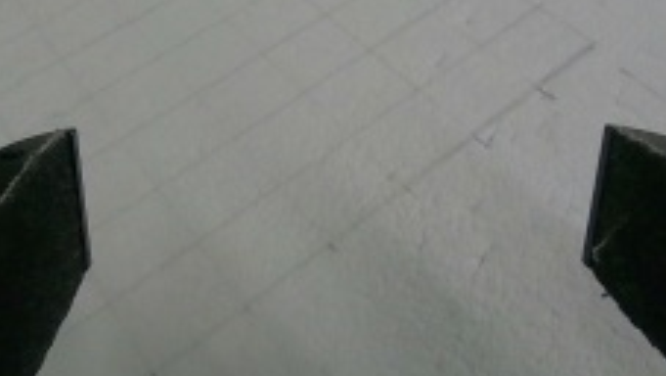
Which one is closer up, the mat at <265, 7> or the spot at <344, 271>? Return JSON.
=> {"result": "spot at <344, 271>"}
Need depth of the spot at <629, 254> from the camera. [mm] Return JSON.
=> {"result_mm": 98}
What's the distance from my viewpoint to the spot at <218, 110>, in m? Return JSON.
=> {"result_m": 0.170}
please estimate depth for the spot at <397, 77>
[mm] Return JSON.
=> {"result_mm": 174}
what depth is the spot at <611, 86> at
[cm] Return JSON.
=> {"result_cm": 17.1}
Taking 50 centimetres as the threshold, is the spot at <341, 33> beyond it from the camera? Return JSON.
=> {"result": false}
